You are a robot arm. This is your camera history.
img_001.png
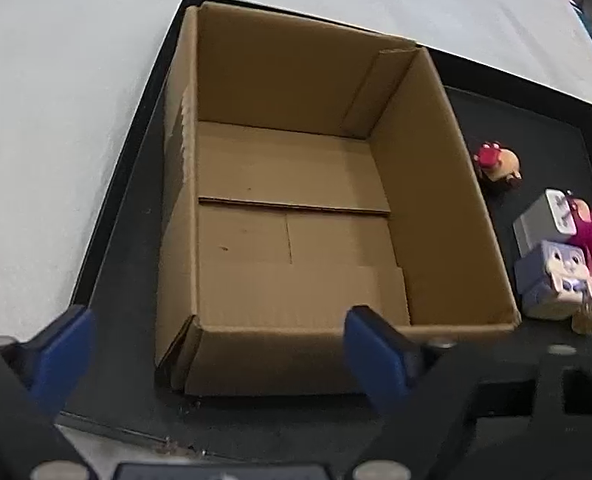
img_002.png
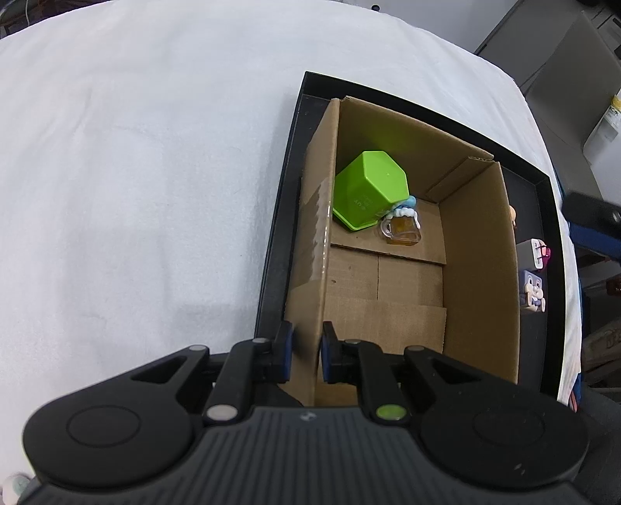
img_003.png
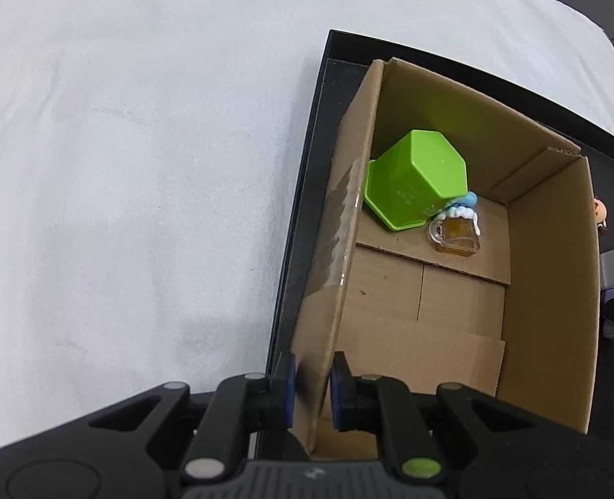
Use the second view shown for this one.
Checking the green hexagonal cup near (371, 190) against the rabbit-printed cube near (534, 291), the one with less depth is the green hexagonal cup.
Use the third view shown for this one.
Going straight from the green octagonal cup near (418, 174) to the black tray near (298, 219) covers 9 cm.
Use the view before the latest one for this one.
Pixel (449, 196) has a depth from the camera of 26 cm.
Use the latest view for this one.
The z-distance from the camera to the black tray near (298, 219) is 26 cm.
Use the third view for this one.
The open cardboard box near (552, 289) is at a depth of 20 cm.
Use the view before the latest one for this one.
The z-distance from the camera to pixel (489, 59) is 104 cm.
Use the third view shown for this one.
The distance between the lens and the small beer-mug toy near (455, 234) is 24 cm.
